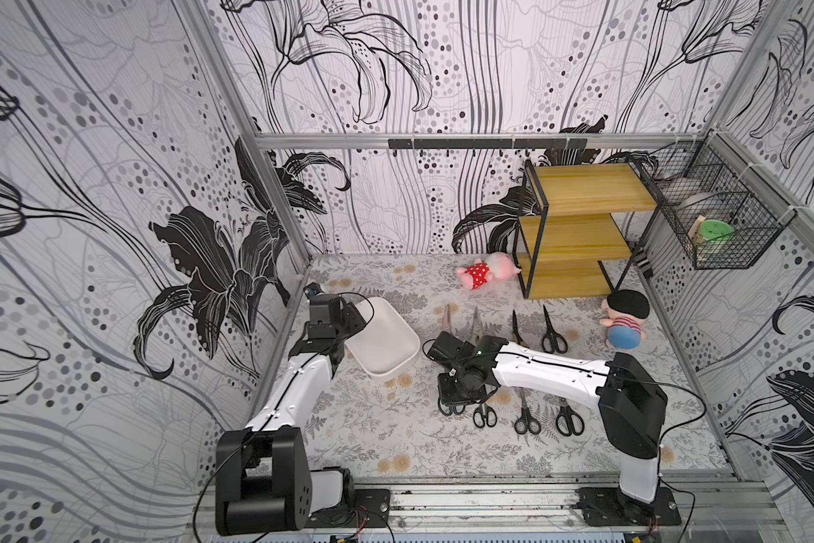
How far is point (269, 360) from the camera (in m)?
1.04
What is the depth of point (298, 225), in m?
1.17
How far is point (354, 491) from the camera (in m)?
0.70
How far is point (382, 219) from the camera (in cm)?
116.3
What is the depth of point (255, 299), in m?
0.99
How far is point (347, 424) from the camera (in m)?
0.88
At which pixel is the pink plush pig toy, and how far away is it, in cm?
(499, 265), 111.8 cm
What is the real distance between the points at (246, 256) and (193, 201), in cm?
22.1
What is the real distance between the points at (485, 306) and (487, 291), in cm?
6.0
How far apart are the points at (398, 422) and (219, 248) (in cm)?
59.4
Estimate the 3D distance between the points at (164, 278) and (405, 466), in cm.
62.7
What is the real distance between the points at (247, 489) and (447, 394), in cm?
40.0
